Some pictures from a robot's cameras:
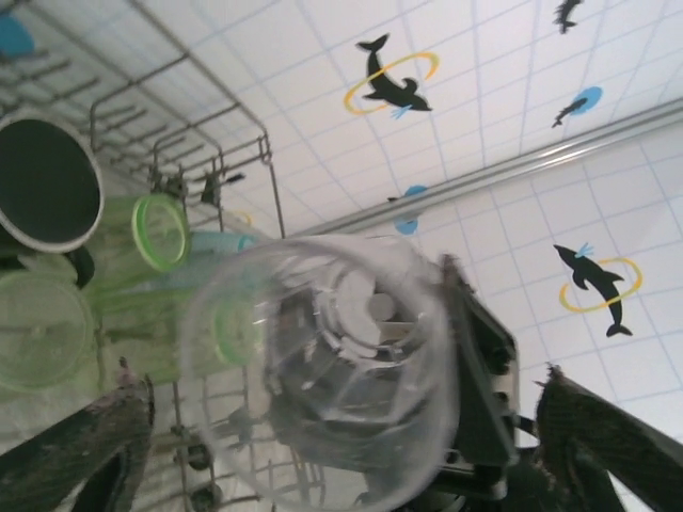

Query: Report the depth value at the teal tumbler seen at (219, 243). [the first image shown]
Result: 16.6 in
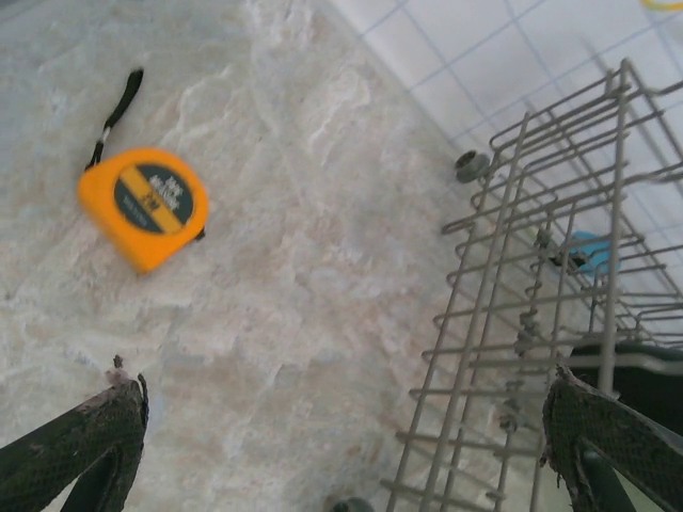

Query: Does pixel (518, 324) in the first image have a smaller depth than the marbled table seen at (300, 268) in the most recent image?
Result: No
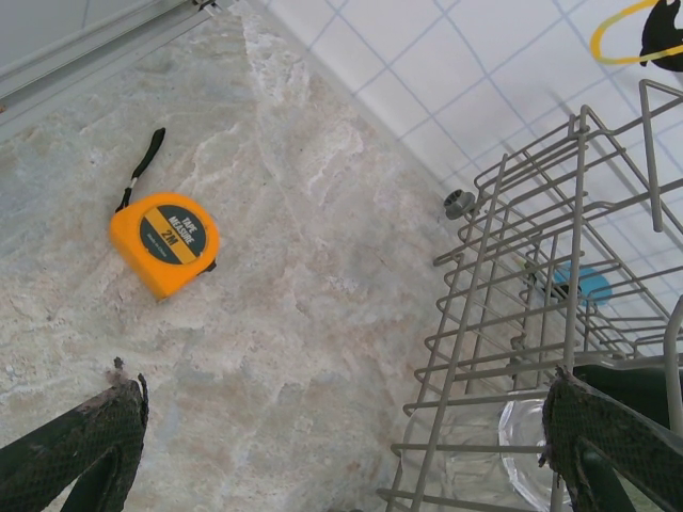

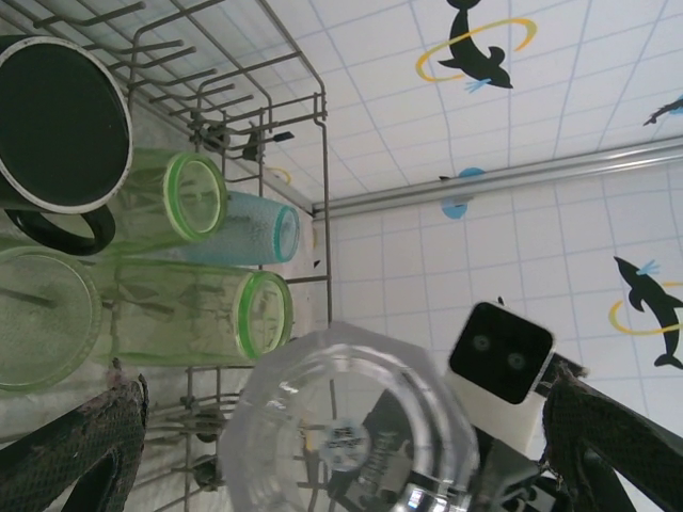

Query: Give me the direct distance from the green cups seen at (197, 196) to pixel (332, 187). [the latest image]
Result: 20.4 in
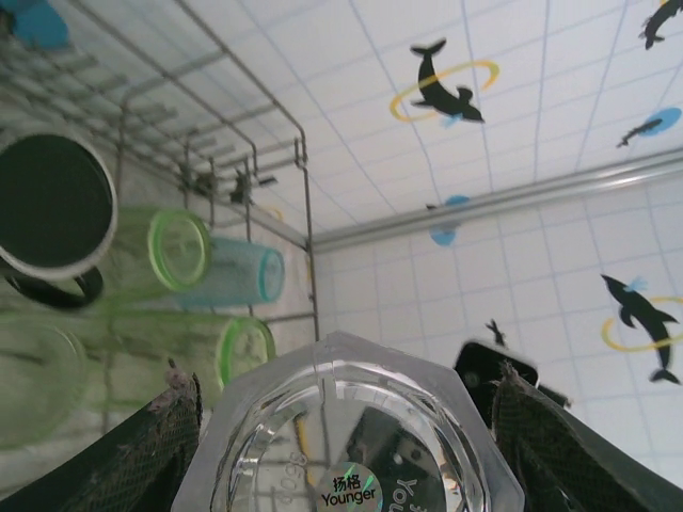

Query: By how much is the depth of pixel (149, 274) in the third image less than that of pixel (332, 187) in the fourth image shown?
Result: 21.7 in
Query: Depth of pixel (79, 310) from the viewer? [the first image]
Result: 8.7 in
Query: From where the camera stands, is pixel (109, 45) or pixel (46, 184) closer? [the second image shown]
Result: Pixel (46, 184)
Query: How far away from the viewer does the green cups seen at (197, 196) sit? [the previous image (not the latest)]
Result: 11.8 in
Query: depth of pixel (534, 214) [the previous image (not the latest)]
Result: 29.4 in
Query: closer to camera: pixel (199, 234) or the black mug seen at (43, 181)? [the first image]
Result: The black mug seen at (43, 181)
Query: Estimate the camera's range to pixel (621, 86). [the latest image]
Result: 20.2 in
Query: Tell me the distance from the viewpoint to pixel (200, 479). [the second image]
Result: 8.8 in
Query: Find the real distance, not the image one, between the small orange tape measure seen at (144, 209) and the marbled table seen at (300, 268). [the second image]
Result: 4.4 in
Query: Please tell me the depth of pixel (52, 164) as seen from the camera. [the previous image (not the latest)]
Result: 7.6 in
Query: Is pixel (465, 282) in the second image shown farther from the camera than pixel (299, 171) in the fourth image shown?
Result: No
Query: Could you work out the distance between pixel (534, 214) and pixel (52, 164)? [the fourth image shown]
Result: 28.9 in
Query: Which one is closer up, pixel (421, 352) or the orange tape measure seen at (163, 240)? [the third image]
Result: The orange tape measure seen at (163, 240)
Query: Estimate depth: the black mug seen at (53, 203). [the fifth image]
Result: 8.7 in
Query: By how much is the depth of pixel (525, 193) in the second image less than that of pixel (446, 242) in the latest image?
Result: 14.0 in
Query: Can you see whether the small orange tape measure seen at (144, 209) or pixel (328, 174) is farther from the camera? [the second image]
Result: Pixel (328, 174)
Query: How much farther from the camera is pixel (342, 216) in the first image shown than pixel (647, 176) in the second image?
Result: 18.5 in
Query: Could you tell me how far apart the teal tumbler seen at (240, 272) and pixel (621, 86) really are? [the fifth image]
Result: 20.1 in
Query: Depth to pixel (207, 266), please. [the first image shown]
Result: 16.2 in
